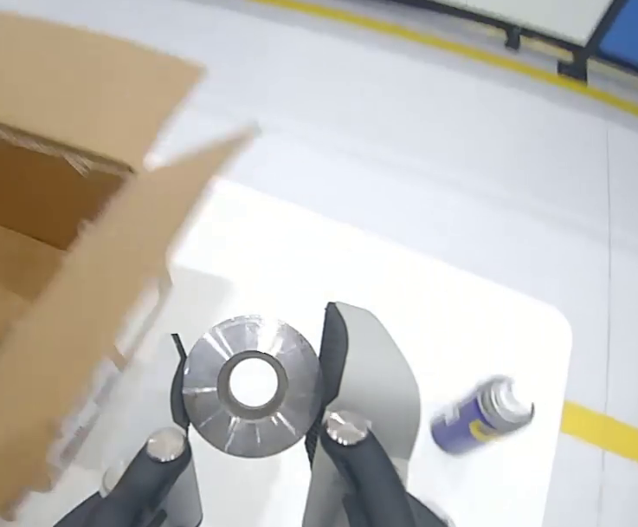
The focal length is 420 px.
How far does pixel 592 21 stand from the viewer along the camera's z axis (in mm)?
1965

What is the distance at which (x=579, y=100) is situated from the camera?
2007mm

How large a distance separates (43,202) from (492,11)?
2237 mm

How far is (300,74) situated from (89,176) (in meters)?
1.682

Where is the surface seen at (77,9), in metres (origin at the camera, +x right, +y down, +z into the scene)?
(-1.153, -1.210, 1.952)

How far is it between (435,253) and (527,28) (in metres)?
1.384

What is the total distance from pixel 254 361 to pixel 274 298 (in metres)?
0.342

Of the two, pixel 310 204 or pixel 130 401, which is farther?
pixel 310 204

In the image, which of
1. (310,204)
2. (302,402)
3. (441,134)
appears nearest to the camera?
(302,402)

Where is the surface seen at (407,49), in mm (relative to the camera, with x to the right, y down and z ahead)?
(388, -956, 2043)

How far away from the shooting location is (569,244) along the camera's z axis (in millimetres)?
1491

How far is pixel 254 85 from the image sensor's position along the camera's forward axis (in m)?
1.771

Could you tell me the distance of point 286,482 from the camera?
1.132 feet

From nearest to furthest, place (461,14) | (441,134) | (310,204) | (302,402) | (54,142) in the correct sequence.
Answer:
(302,402)
(54,142)
(310,204)
(441,134)
(461,14)

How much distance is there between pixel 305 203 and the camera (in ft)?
4.676

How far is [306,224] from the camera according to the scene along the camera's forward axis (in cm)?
50.9

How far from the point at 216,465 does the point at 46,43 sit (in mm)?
410

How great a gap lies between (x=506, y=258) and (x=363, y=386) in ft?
4.726

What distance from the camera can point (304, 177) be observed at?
149.9 cm

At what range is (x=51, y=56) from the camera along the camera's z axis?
0.357 m

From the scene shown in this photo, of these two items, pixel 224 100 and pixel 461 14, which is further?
pixel 461 14

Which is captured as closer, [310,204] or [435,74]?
[310,204]

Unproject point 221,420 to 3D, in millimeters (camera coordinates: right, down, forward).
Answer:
(-26, 41, 102)
